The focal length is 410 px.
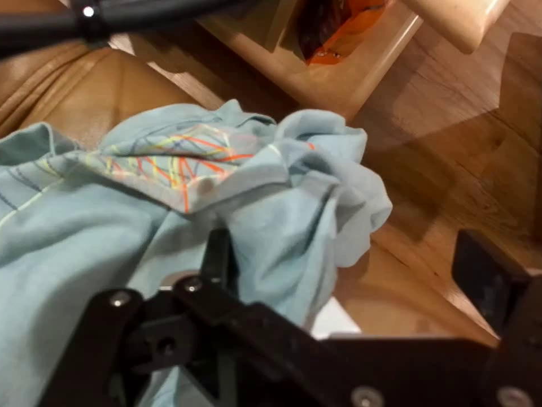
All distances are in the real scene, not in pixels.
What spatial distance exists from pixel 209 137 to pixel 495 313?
13.0cm

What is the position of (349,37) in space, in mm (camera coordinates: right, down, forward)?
(104, -221, 552)

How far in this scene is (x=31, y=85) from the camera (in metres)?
0.27

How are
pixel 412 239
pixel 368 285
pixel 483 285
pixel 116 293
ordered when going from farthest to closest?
pixel 412 239
pixel 368 285
pixel 483 285
pixel 116 293

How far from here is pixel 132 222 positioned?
0.17m

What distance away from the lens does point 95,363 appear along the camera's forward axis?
0.280 feet

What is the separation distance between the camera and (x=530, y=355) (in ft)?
0.27

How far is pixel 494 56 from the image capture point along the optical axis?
85.6 cm

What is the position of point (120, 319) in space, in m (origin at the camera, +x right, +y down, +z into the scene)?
(-0.036, 0.028, 0.099)

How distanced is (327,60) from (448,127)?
0.35m

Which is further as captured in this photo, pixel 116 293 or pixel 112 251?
pixel 112 251

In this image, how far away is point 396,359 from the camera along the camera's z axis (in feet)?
0.29

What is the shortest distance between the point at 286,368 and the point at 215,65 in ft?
2.36

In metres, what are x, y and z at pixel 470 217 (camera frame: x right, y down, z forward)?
(0.396, 0.029, 0.827)

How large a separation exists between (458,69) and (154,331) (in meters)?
0.89

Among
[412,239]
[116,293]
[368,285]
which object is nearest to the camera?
[116,293]

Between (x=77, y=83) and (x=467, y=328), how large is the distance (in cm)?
32.6

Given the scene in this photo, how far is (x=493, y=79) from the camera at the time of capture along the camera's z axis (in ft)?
2.80

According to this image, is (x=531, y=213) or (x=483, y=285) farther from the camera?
(x=531, y=213)

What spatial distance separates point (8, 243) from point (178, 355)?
0.09 m

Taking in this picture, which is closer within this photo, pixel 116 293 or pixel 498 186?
pixel 116 293

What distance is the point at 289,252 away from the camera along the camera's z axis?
0.16m

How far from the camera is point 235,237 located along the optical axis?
160 mm
